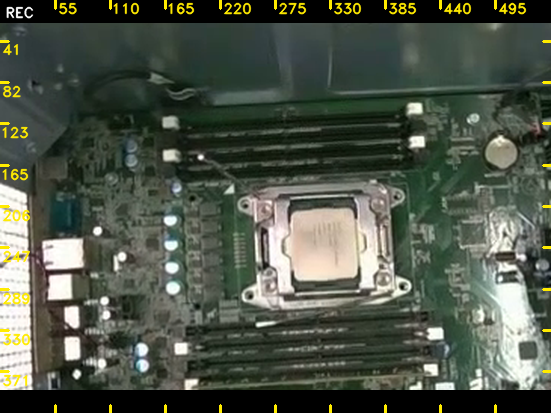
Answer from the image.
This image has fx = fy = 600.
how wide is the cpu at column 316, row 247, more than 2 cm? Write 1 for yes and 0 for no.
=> 1
